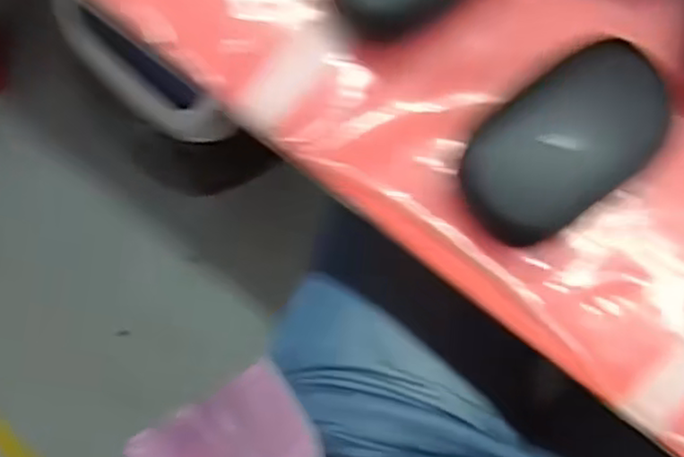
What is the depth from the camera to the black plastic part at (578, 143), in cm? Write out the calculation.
Opposite edges: (471, 213), (659, 71)
Actual size parallel to the image plane ≈ 9.2 cm
Size in the image = √((659 − 471)² + (213 − 71)²) = 236 px
Focal length ≈ 690 px
Distance from the camera = focal length × actual size / size in the image = 690 × 9.2 / 236 = 26.9 cm
